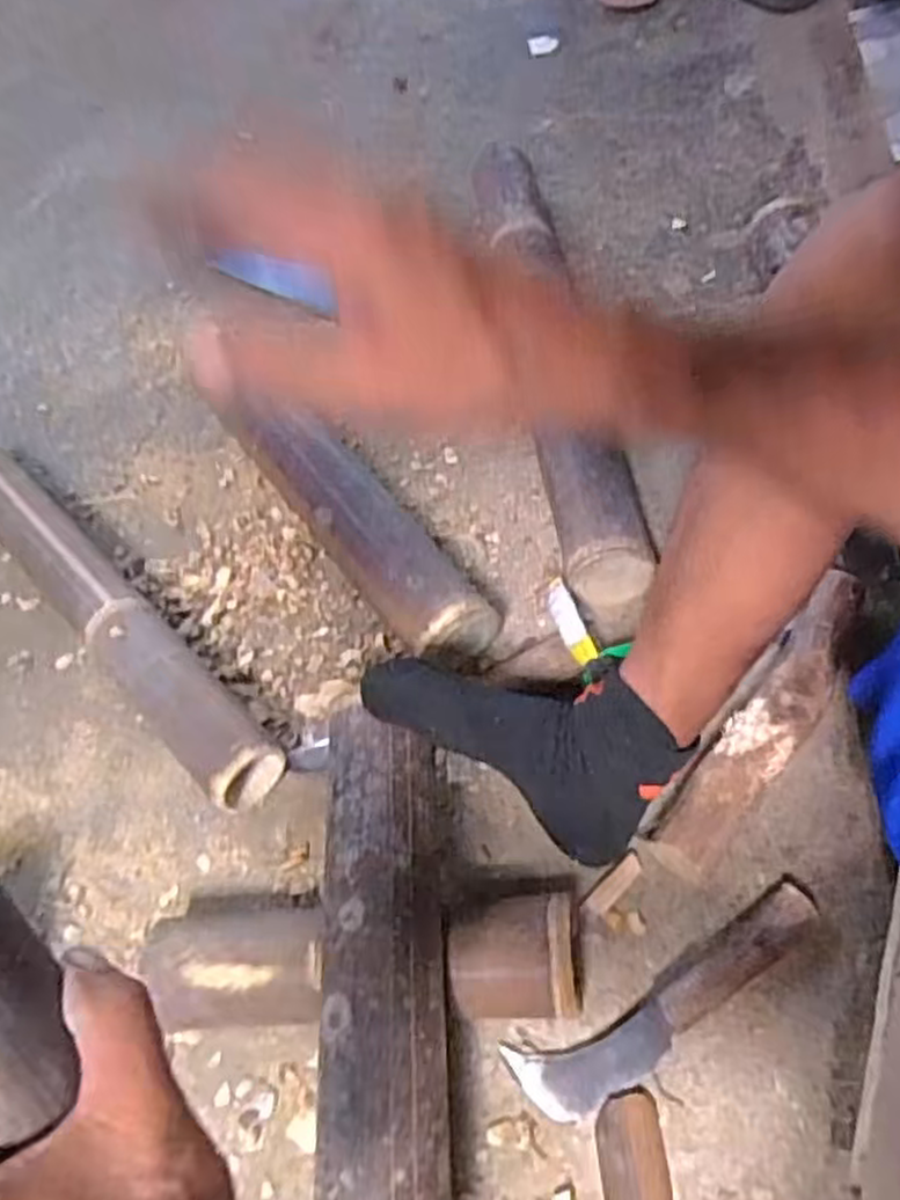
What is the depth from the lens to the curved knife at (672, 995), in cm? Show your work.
Edges: (522, 1093), (818, 919)
Actual size across the line of sight ≈ 23.9 cm
Size in the image = √((818 − 522)² + (1093 − 919)²) = 343 px
Focal length ≈ 860 px
Distance = focal length × actual size / size in the image = 860 × 23.9 / 343 = 59.9 cm
